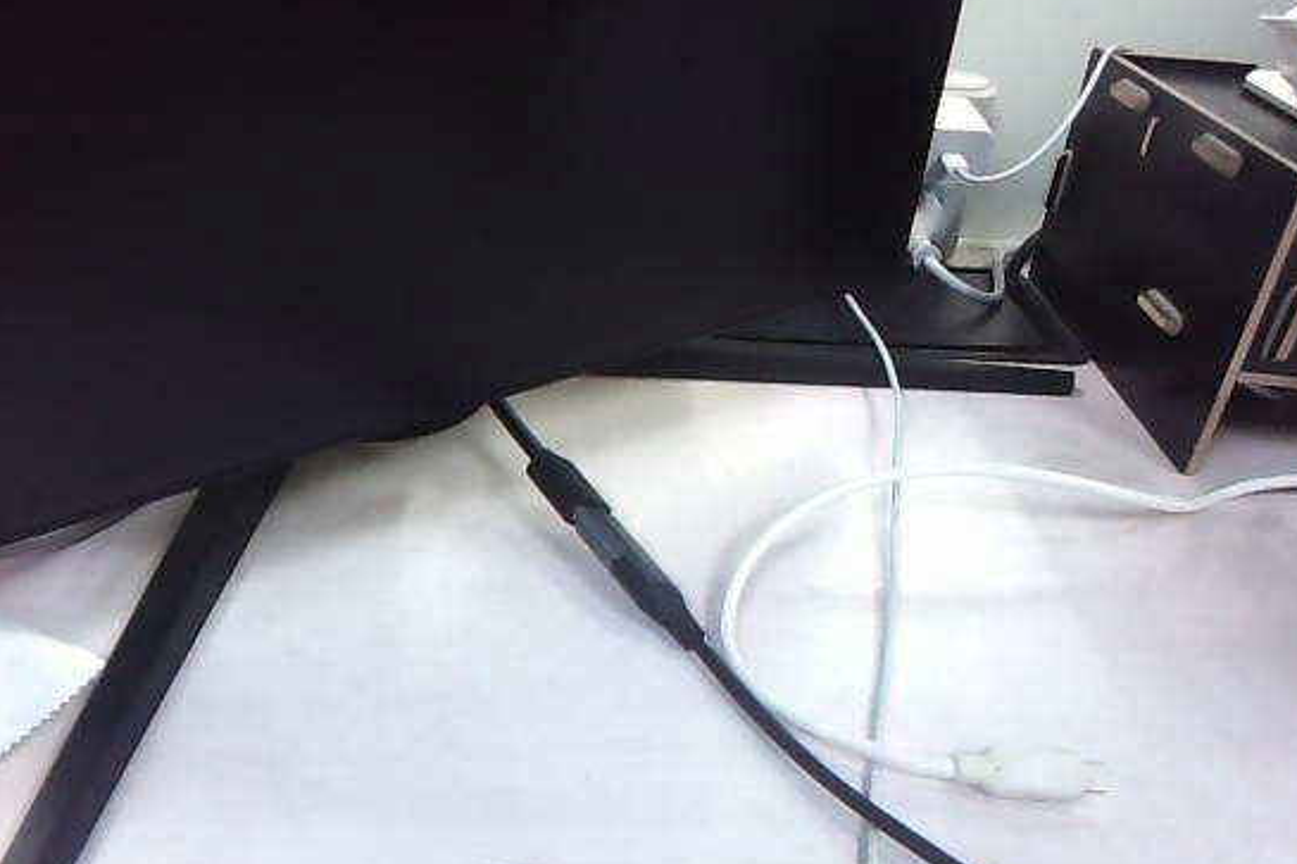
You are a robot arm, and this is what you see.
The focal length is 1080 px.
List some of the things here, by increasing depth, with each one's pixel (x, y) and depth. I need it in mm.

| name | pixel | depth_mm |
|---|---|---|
| white power adapter | [960, 127] | 518 |
| white USB cable | [931, 215] | 538 |

